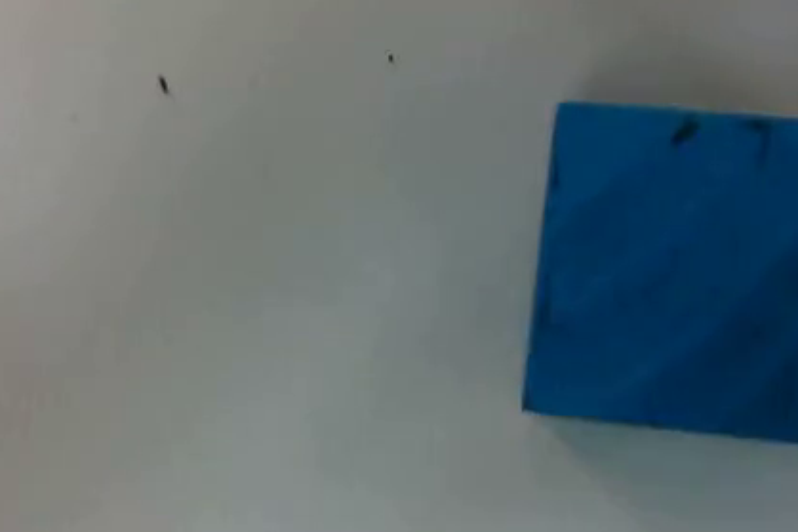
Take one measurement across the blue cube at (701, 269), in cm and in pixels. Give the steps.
Actual span ≈ 4.7 cm
Edge pixels: (684, 429), (719, 115)
Span in the image = √((719 - 684)² + (429 - 115)²) = 316 px
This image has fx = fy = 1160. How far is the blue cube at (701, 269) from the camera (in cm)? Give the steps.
Depth = focal length × actual span / span in the image = 1160 × 4.7 / 316 = 17.3 cm
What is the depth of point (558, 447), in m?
0.226
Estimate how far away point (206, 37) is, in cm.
23.5
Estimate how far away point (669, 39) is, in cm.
22.2
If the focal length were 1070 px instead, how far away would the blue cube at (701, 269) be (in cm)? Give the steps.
Depth = focal length × actual span / span in the image = 1070 × 4.7 / 316 = 15.9 cm
